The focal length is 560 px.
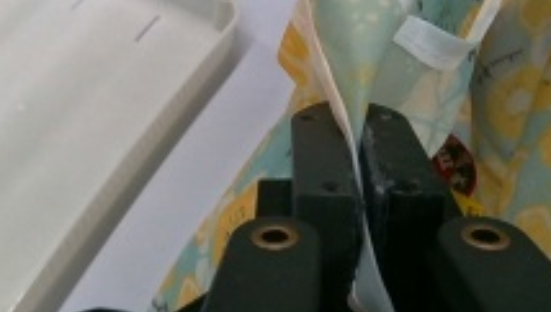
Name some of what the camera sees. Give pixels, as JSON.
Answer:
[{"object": "cream hem", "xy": [361, 207]}]

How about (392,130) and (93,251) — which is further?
(93,251)

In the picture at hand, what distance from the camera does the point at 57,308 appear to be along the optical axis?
34.3 cm

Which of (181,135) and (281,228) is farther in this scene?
(181,135)

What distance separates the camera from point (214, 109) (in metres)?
0.437

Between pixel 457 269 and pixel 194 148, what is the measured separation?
0.357 metres

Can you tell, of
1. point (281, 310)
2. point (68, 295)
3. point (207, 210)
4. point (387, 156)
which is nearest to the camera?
point (281, 310)

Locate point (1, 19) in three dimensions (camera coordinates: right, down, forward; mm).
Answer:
(-220, -110, 449)

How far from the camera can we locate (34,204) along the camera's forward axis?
373 millimetres

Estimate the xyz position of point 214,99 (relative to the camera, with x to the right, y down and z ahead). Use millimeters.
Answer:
(-48, -45, 442)

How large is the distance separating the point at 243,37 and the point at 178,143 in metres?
0.122

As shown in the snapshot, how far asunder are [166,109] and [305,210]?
318 millimetres

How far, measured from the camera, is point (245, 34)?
0.484 meters

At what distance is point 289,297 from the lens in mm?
65

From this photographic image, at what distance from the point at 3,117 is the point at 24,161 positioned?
0.135 ft

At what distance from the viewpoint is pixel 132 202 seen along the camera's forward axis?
387 mm

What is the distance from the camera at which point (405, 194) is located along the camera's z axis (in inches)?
3.28

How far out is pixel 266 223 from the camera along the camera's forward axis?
0.079 metres
